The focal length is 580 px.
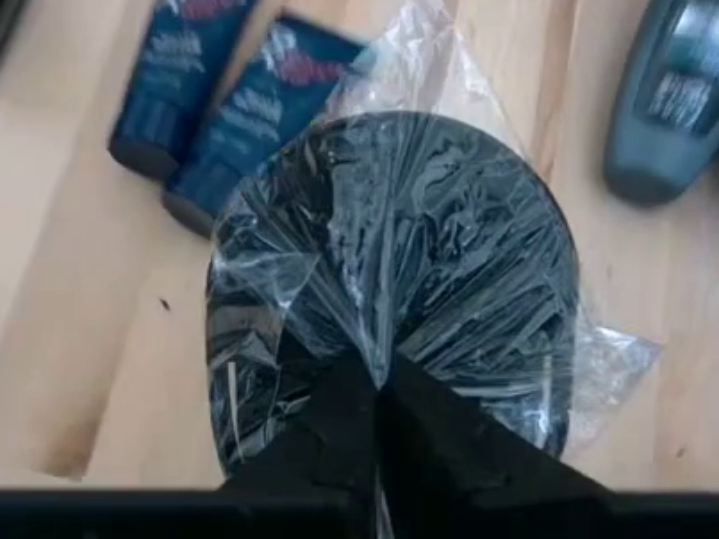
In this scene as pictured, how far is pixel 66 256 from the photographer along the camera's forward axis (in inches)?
8.38

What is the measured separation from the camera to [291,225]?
0.109 metres

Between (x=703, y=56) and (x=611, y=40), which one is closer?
(x=703, y=56)

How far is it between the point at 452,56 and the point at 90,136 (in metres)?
0.151

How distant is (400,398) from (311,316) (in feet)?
0.093

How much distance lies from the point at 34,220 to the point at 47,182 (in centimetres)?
1.6

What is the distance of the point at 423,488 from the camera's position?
0.231 ft

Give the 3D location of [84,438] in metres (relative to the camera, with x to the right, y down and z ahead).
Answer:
(-0.099, 0.061, 0.199)

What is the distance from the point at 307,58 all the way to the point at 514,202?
14.3cm

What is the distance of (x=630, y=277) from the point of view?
219 millimetres

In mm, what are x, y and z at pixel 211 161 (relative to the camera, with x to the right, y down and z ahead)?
(-52, -38, 197)

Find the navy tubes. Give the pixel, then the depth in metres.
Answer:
(254, 116), 0.207 metres

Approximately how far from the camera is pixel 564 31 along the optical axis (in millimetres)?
244

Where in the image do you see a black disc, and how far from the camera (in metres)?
(427,252), 0.107 metres

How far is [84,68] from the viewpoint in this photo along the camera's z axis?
0.764 feet

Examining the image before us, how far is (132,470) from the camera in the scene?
0.197m

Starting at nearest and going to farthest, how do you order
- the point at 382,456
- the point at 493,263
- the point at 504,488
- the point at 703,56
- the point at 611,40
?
the point at 504,488, the point at 382,456, the point at 493,263, the point at 703,56, the point at 611,40

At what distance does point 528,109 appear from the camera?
9.25 inches

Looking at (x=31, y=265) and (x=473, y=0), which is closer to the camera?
(x=31, y=265)
